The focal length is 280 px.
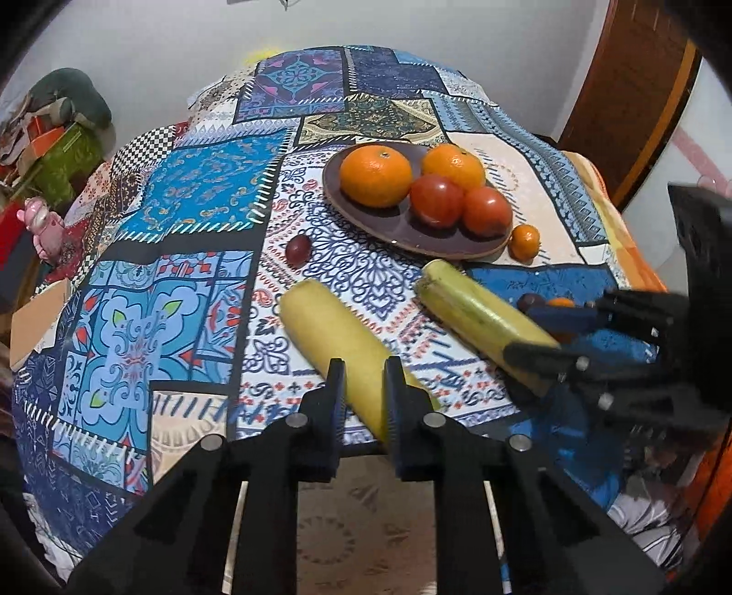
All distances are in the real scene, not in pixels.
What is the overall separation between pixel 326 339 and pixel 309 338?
0.037 ft

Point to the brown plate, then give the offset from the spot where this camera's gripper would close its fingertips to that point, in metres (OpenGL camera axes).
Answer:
[366, 219], offset (-0.001, 0.098, -0.100)

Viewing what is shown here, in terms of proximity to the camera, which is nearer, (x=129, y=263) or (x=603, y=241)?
(x=129, y=263)

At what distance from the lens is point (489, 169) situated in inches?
12.79

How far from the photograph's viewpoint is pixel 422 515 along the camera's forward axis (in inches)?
4.02

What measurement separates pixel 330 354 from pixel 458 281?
0.090 metres

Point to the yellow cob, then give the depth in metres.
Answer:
(338, 338), 0.141 metres

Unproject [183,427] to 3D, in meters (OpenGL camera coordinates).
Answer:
(-0.105, -0.075, -0.123)

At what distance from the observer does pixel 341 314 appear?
15.1cm

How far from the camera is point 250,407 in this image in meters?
0.138

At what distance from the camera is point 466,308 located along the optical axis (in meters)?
0.162

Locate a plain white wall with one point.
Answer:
(411, 23)

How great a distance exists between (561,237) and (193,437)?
0.384 metres

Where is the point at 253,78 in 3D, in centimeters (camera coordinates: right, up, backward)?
(-22.2, 42.4, -39.4)

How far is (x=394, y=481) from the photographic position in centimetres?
11.4

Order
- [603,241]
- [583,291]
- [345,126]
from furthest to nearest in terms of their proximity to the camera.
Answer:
[345,126]
[603,241]
[583,291]

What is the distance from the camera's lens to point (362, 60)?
468 mm

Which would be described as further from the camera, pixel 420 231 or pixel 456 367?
pixel 420 231

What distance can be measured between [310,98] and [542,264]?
462 mm

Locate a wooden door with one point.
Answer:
[641,92]

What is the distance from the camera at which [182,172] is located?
0.339m
